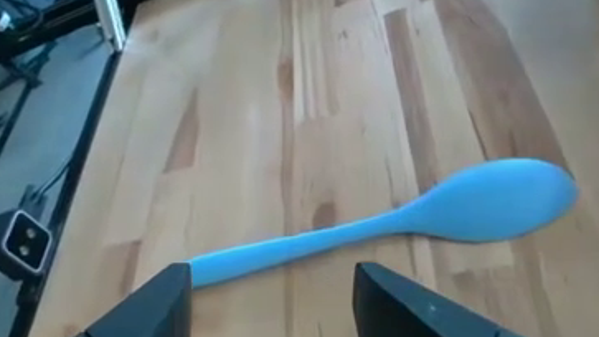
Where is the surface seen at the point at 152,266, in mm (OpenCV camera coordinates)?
(-115, 77, 405)

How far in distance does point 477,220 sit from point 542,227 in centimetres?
3.4

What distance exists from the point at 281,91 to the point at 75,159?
23.4 centimetres

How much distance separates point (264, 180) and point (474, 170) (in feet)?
0.506

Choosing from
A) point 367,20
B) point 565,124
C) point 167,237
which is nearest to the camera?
point 565,124

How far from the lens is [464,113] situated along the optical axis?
15.84 inches

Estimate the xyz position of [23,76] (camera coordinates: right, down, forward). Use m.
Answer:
(-1.574, -0.527, 2.891)

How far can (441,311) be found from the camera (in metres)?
0.084

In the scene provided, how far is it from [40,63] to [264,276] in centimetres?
302.5

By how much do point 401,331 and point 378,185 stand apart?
302 millimetres

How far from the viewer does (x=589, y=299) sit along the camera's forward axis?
29.0 centimetres

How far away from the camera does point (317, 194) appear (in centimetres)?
39.8

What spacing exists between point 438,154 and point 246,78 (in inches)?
8.58

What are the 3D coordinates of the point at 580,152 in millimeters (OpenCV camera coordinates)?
(169, -9, 350)

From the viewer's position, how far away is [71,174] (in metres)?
0.527

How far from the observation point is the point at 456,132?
39.3cm

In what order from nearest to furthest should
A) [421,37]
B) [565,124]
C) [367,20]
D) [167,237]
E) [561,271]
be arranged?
[561,271], [565,124], [167,237], [421,37], [367,20]

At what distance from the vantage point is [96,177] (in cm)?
50.8

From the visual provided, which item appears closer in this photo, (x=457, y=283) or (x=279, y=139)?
(x=457, y=283)

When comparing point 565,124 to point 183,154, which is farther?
point 183,154

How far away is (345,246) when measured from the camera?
1.181 feet

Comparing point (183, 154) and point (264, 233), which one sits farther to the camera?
point (183, 154)

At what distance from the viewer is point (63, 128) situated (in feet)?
7.699
